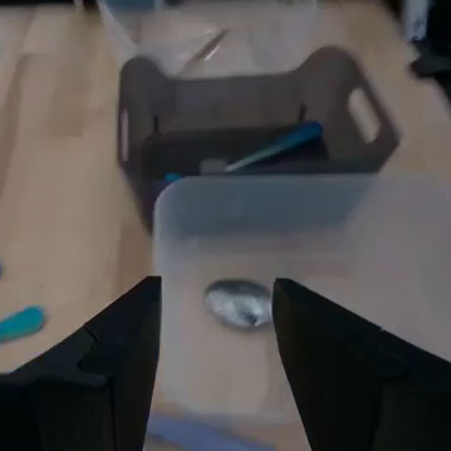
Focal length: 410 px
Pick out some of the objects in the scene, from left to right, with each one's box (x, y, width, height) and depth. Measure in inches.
clear plastic container: [98, 0, 221, 78]; 19.9 in
dark gray plastic basket: [117, 46, 281, 181]; 15.7 in
silver spoon: [205, 279, 68, 51]; 11.8 in
teal handled utensil: [224, 122, 99, 50]; 15.3 in

